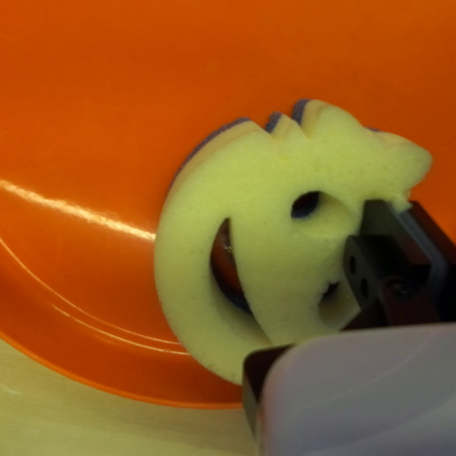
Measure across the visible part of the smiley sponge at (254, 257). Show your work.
Physical span ≈ 10.6 cm
Endpoints: (197, 360), (338, 108)
Apparent span = √((338 − 197)² + (360 − 108)²) = 289 px
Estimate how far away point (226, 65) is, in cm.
17.0
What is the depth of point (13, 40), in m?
0.167
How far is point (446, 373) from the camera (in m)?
0.070
